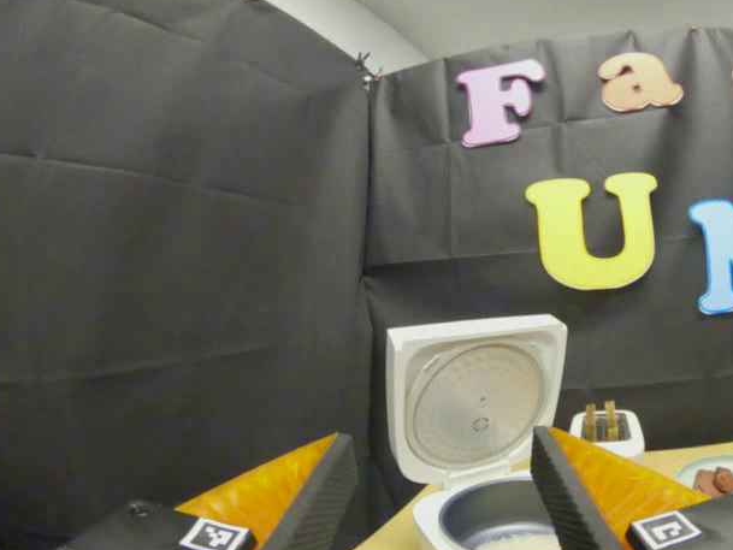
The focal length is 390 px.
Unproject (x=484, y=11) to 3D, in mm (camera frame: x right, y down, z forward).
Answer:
(808, -2360, 2233)

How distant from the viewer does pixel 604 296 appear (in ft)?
2.711

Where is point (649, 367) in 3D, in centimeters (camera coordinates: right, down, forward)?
(68.4, 27.0, 73.2)

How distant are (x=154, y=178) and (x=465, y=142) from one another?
0.903 m

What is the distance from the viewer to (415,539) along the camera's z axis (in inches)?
20.63

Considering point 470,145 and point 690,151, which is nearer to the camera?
point 690,151

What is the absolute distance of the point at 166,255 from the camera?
2.450ft

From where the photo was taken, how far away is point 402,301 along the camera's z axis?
115.2 cm

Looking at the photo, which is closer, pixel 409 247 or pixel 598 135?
pixel 598 135

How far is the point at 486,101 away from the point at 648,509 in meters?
1.302

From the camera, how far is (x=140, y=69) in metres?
0.642

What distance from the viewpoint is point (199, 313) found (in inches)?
31.61

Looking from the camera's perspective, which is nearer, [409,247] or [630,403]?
[630,403]

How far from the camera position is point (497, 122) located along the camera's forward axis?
1.067 meters

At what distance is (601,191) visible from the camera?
856 millimetres

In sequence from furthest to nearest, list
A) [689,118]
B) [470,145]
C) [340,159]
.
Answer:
[340,159]
[470,145]
[689,118]

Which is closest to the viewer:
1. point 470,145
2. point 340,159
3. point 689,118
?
point 689,118

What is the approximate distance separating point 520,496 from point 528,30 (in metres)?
3.439

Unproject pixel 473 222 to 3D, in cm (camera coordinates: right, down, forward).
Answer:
(30.5, -17.4, 106.2)

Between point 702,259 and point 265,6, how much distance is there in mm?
1549

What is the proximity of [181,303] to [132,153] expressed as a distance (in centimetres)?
37.9

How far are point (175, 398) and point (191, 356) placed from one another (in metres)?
0.115

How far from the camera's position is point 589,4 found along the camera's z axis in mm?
1755
